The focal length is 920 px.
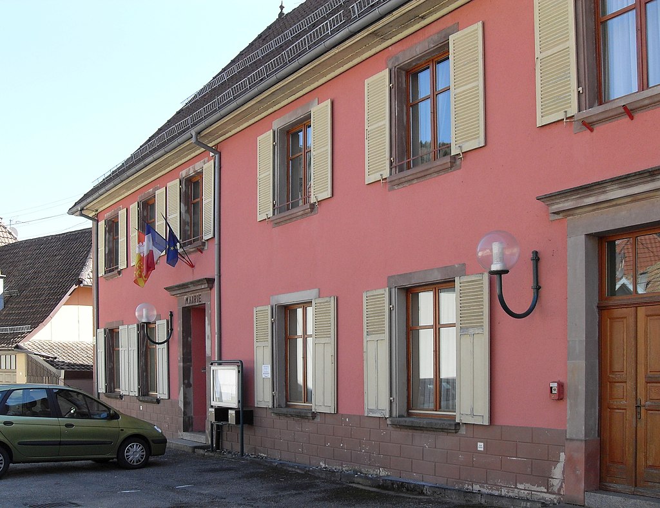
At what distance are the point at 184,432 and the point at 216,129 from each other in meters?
6.17

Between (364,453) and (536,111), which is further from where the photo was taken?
(364,453)

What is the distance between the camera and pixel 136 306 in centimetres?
2144

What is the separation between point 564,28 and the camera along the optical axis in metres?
9.24

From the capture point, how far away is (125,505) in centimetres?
1072

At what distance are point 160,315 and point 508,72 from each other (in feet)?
38.7

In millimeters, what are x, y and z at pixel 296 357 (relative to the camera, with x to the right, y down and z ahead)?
(-527, 1638, 14570)

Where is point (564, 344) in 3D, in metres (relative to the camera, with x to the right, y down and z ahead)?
(2.35, 0.90, 9.19)

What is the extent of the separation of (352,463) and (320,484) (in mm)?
598

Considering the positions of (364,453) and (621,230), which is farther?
(364,453)

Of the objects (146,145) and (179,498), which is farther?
(146,145)

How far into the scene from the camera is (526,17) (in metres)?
9.82

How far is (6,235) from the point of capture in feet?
141

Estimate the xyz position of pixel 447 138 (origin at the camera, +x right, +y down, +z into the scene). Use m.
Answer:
(1.43, -1.41, 11.16)

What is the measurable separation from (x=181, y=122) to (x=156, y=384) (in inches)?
224

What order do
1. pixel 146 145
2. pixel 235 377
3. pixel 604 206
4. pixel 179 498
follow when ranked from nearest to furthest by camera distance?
pixel 604 206 → pixel 179 498 → pixel 235 377 → pixel 146 145

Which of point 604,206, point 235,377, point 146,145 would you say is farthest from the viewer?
point 146,145

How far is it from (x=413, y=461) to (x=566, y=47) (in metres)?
5.27

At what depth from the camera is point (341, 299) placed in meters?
13.0

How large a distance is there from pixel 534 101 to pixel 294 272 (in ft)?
18.7

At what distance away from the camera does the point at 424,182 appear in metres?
11.3

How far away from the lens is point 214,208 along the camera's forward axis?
17.1 meters

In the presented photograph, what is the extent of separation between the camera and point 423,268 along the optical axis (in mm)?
11312
